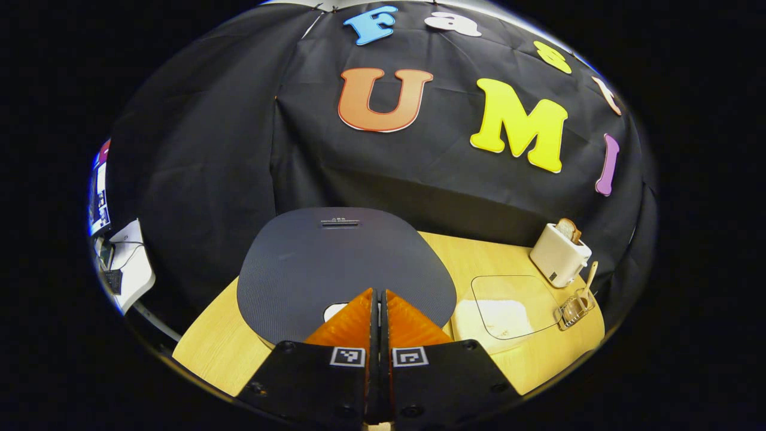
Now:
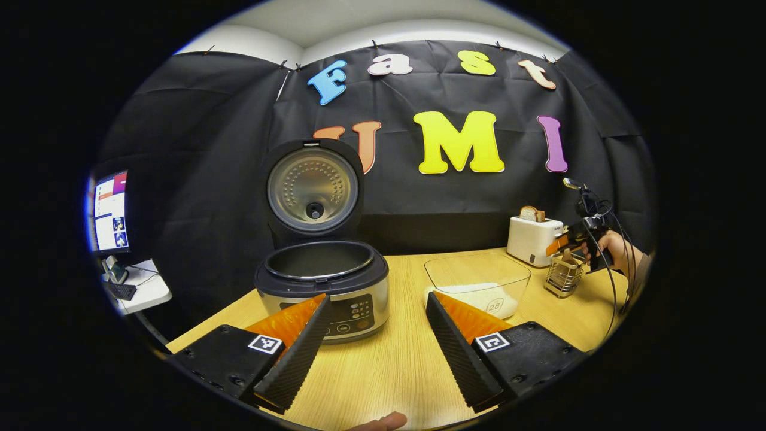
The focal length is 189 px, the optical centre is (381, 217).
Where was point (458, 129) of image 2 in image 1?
[527, 111]
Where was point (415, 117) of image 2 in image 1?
[479, 81]
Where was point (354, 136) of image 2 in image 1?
[395, 82]
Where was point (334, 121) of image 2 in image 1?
[372, 63]
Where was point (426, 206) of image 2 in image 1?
[467, 186]
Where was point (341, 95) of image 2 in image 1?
[385, 38]
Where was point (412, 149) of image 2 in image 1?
[467, 115]
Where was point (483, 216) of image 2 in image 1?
[523, 213]
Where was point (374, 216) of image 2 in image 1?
[403, 183]
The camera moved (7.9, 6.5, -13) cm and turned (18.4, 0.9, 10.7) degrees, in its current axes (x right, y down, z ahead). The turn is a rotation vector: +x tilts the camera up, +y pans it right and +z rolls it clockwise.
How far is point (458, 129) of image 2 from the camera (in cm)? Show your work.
Same point in image 1: (527, 111)
Lens distortion: too large to triangulate
Estimated depth ~ 59.9 cm
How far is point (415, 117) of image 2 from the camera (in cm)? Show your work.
Same point in image 1: (479, 81)
Lens distortion: too large to triangulate
Estimated depth ~ 64.3 cm
